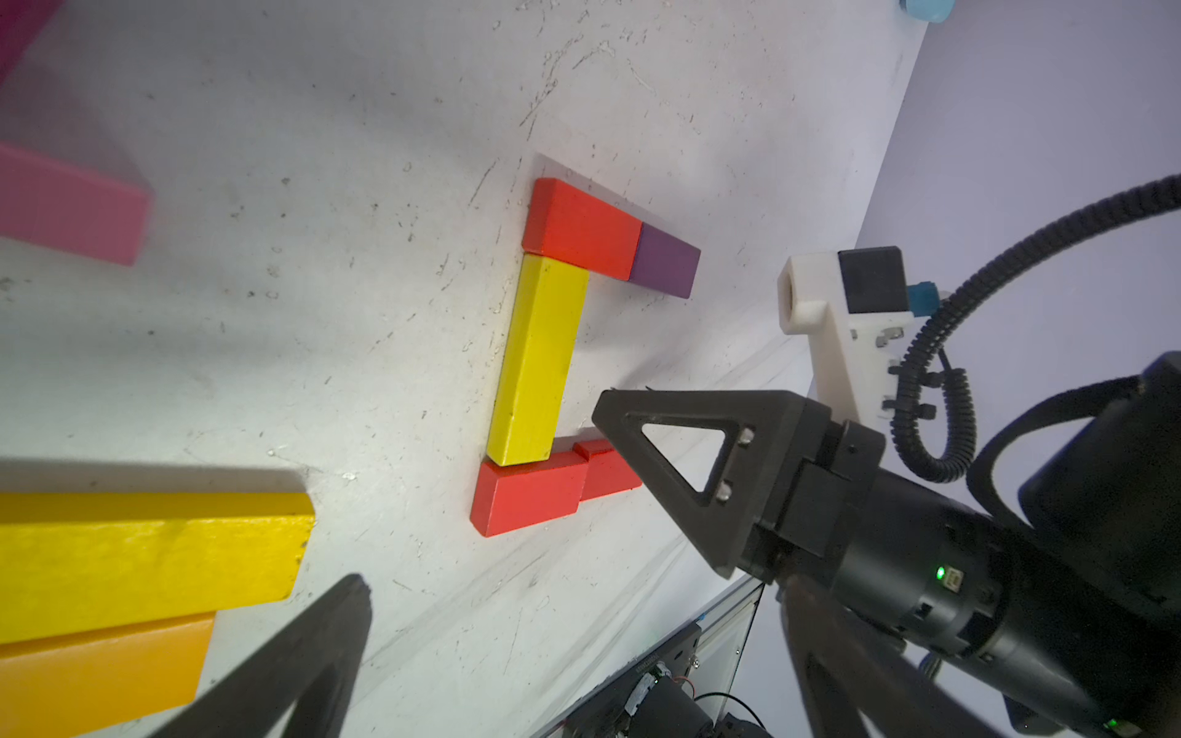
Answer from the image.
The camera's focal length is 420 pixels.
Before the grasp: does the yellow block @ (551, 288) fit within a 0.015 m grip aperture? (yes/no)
no
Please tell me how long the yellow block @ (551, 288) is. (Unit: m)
0.088 m
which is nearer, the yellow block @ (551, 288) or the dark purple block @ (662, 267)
the yellow block
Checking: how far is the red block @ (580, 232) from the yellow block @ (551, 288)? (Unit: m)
0.027 m
